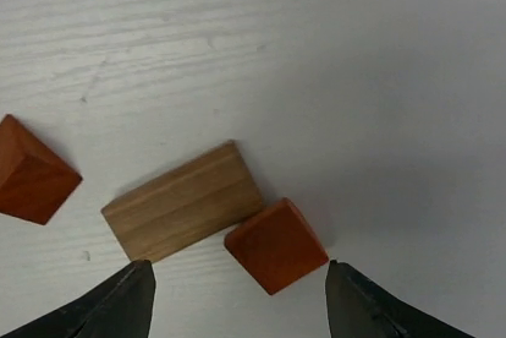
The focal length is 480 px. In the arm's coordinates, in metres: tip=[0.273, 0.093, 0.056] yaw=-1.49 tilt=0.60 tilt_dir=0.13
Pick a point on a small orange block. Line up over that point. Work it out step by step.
Small orange block: pixel (275, 244)
Spot straight below the gripper: (243, 232)
Error right in the image ≈ 0.013 m
Error up in the image ≈ -0.006 m
Image right, in the arm's axes = (cos(yaw), sin(yaw)) = (cos(-1.49), sin(-1.49)) = (0.081, -0.997)
Image up, in the arm's axes = (-sin(yaw), cos(yaw)) = (0.997, 0.081)
Move = error right × image right + error up × image up = 0.013 × (0.081, -0.997) + (-0.006) × (0.997, 0.081) = (-0.005, -0.013) m
New position = tip + move = (0.273, 0.093) + (-0.005, -0.013) = (0.268, 0.080) m
Distance to move = √((-0.005)² + (-0.013)²) = 0.014 m
Lined up before moving (within 0.02 m)? 0.014 < 0.02, so yes
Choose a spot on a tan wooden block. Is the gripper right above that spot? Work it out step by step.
Tan wooden block: pixel (210, 194)
Spot straight below the gripper: (243, 232)
Error right in the image ≈ -0.013 m
Error up in the image ≈ 0.014 m
Image right, in the arm's axes = (cos(yaw), sin(yaw)) = (cos(-1.49), sin(-1.49)) = (0.081, -0.997)
Image up, in the arm's axes = (-sin(yaw), cos(yaw)) = (0.997, 0.081)
Move = error right × image right + error up × image up = -0.013 × (0.081, -0.997) + 0.014 × (0.997, 0.081) = (0.013, 0.014) m
New position = tip + move = (0.273, 0.093) + (0.013, 0.014) = (0.286, 0.107) m
Distance to move = √(0.013² + 0.014²) = 0.019 m
Lined up (within 0.02 m)? 0.019 < 0.02, so yes
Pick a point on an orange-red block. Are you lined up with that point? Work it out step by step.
Orange-red block: pixel (26, 181)
Spot straight below the gripper: (243, 232)
Error right in the image ≈ -0.086 m
Error up in the image ≈ 0.019 m
Image right, in the arm's axes = (cos(yaw), sin(yaw)) = (cos(-1.49), sin(-1.49)) = (0.081, -0.997)
Image up, in the arm's axes = (-sin(yaw), cos(yaw)) = (0.997, 0.081)
Move = error right × image right + error up × image up = -0.086 × (0.081, -0.997) + 0.019 × (0.997, 0.081) = (0.012, 0.087) m
New position = tip + move = (0.273, 0.093) + (0.012, 0.087) = (0.285, 0.180) m
Distance to move = √(0.012² + 0.087²) = 0.088 m
Lined up (within 0.02 m)? 0.088 ≥ 0.02, so no
